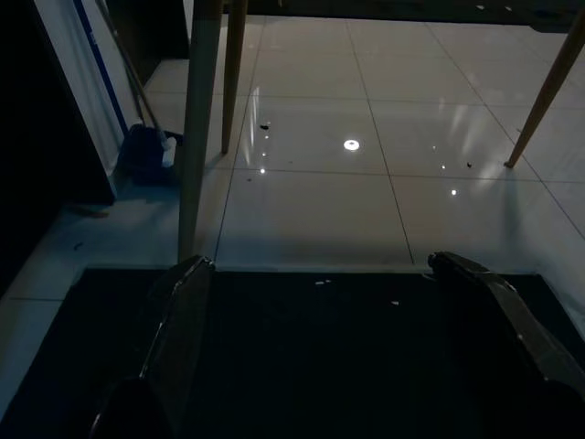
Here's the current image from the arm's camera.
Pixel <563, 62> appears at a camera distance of 106.2 centimeters.
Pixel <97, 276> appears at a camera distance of 101.0 centimeters.
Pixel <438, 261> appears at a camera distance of 10.8 centimeters.
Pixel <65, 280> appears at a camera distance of 100.1 centimeters.
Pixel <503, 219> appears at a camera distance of 123.6 centimeters.
